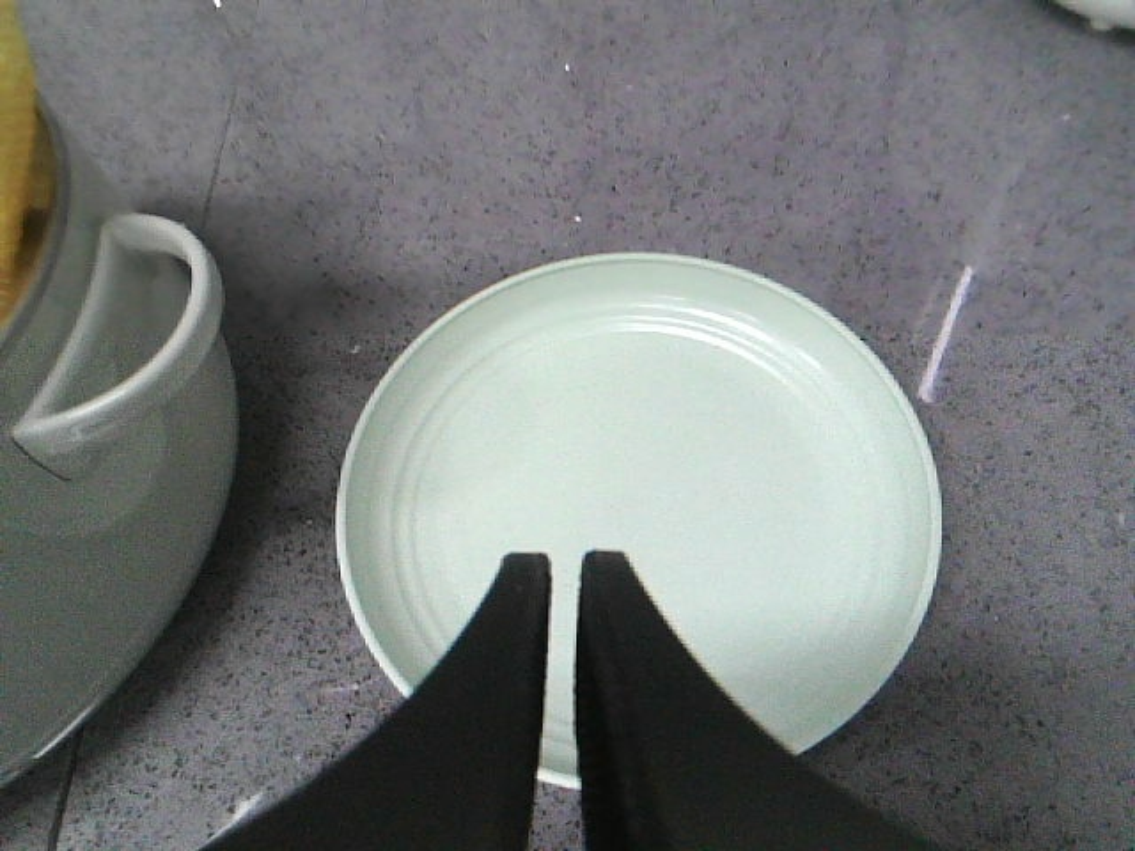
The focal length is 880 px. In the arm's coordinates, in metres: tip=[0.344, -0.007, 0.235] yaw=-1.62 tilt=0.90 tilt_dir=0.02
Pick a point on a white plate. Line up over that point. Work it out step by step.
White plate: at (671, 412)
Where the gripper would land: (602, 790)
Gap right in the image ≈ 0.028 m
Gap up in the image ≈ 0.132 m
Image right, in the arm's axes = (cos(yaw), sin(yaw)) = (cos(-1.62), sin(-1.62)) = (-0.049, -0.999)
Image up, in the arm's axes = (-sin(yaw), cos(yaw)) = (0.999, -0.049)
Move = gap right · image right + gap up · image up = 0.028 · (-0.049, -0.999) + 0.132 · (0.999, -0.049) = (0.130, -0.034) m
Target = tip + move = (0.344, -0.007) + (0.130, -0.034) = (0.474, -0.041) m
Length of the move = √(0.130² + (-0.034)²) = 0.134 m
Already lined up (within 0.02 m)? 0.134 ≥ 0.02, so no
